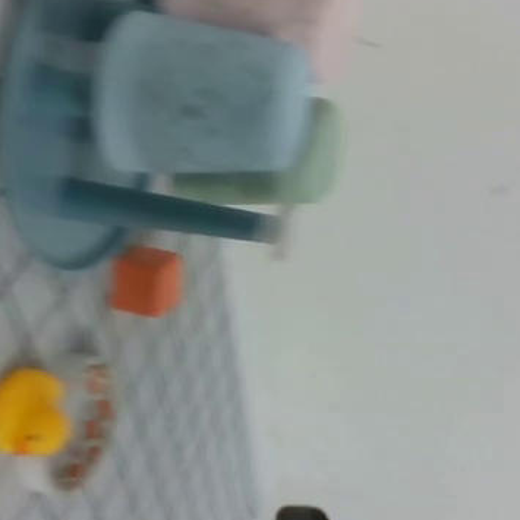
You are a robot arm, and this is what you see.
> Please estimate how far the light blue cup near column 195, row 97 lies from the orange cube near column 147, row 273. I need it in inches.
approx. 7.3 inches
> Teleop here, how wide is the light blue cup near column 195, row 97 so I can set the jaws, in inches?
approx. 2.5 inches
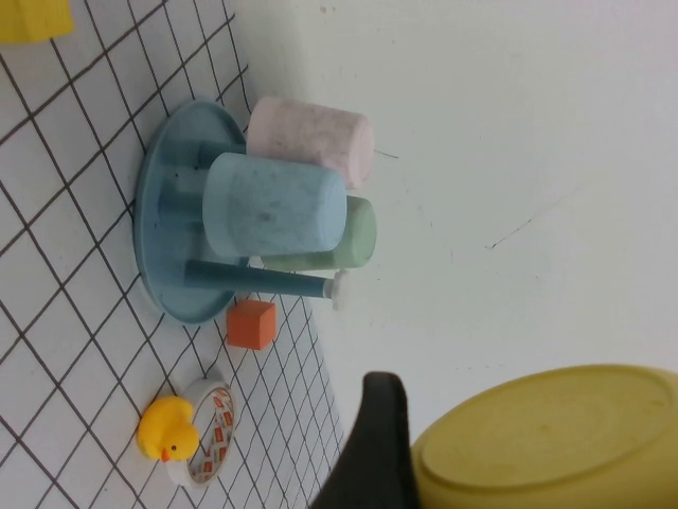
> Please estimate how far the orange cube near column 250, row 318 lies from the round blue cup stand near column 192, row 281. I need it in inches.
approx. 3.4 inches
> Teleop here, how wide is the orange cube so I can set the jaws, in inches?
approx. 1.8 inches
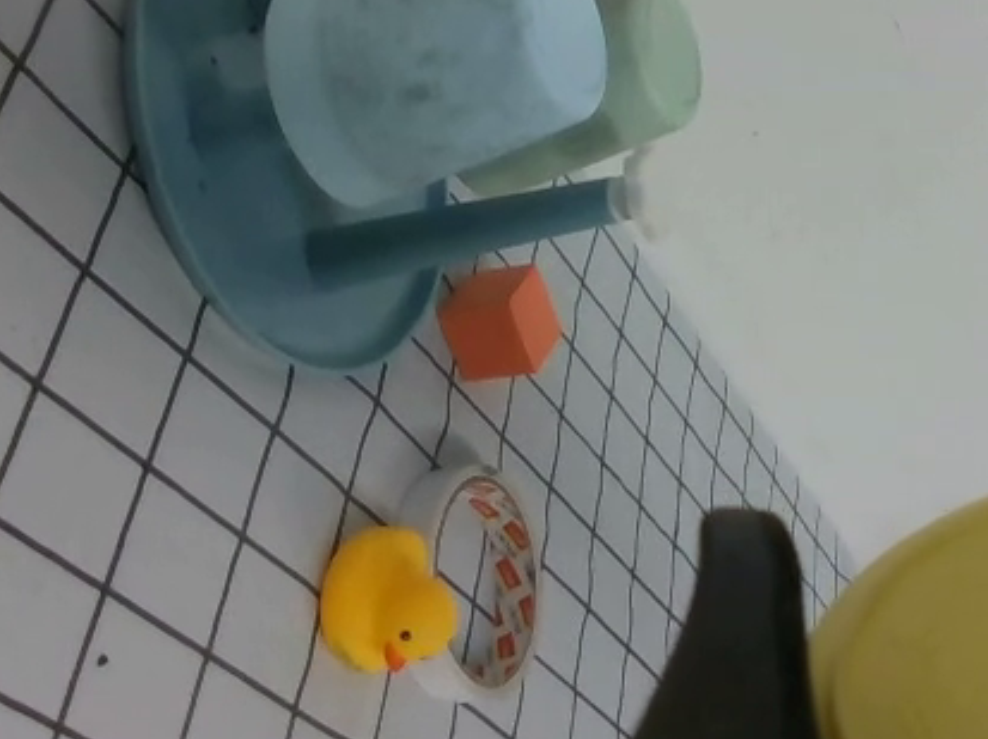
> Please estimate how far the light blue cup near column 419, row 65 lies from the orange cube near column 498, row 321. I need it in inches.
approx. 7.4 inches
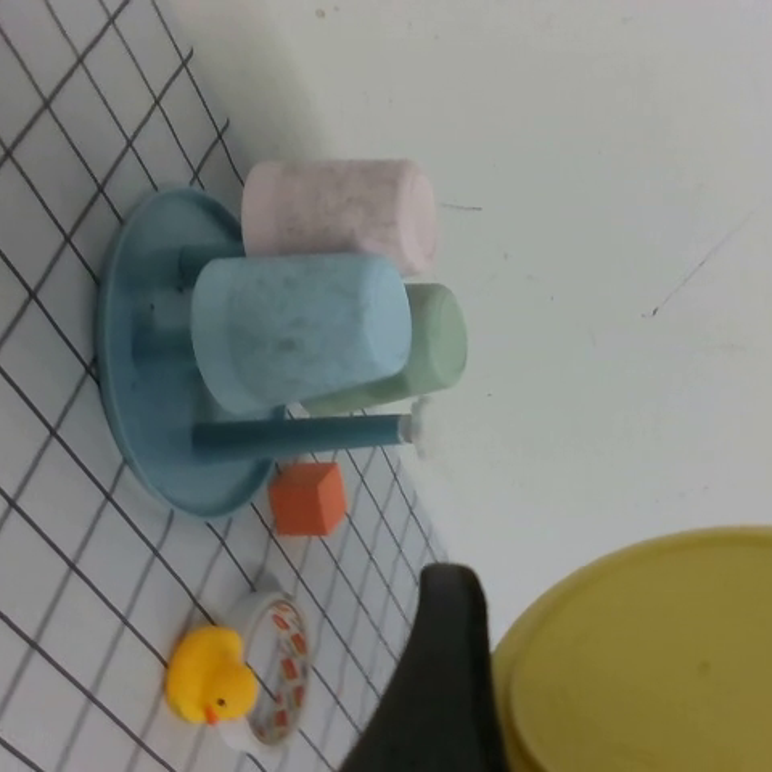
> Please estimate how far the light blue cup near column 291, row 328 lies from the orange cube near column 306, row 494. I need it in inches.
approx. 7.3 inches
